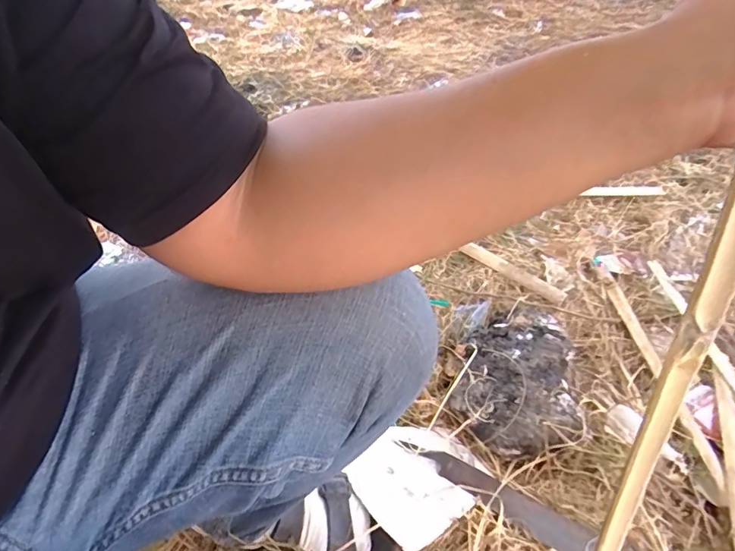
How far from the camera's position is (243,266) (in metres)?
0.254

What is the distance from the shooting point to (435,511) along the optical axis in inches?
23.19

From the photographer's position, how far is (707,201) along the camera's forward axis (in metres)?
1.051

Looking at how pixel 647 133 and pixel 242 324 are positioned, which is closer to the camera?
pixel 647 133

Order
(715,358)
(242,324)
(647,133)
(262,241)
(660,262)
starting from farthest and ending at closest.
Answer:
(660,262)
(715,358)
(242,324)
(262,241)
(647,133)

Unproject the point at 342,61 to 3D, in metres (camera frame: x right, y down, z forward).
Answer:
(-0.091, -0.722, 1.506)

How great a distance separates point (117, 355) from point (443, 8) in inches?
86.64

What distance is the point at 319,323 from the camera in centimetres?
27.3

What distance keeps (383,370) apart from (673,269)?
88.4 cm

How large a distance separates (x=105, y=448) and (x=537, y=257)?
33.11 inches

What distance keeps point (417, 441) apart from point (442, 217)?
49.1 cm

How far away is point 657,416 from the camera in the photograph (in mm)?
301

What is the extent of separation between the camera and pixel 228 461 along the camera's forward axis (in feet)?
0.907

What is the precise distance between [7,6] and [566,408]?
686 millimetres

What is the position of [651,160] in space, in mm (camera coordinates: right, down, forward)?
(136, -56, 233)

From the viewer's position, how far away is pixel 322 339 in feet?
0.887

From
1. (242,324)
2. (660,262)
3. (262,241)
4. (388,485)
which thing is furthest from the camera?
(660,262)

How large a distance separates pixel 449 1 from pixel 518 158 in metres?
2.197

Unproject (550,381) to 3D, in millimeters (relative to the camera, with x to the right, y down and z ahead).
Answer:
(251, 148, 656)

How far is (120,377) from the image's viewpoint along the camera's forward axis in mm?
278

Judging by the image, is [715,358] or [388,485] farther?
[715,358]

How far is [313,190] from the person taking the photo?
24.4cm
